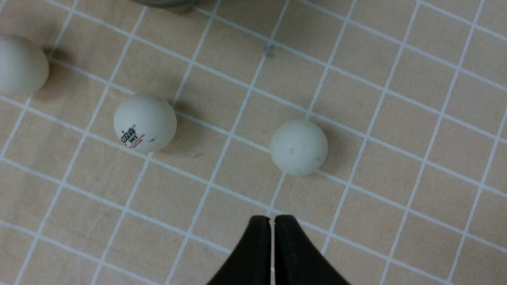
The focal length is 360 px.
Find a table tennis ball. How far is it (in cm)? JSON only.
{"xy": [145, 116], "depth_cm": 22.5}
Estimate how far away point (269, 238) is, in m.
0.099
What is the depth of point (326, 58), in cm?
27.8
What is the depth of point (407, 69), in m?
0.282
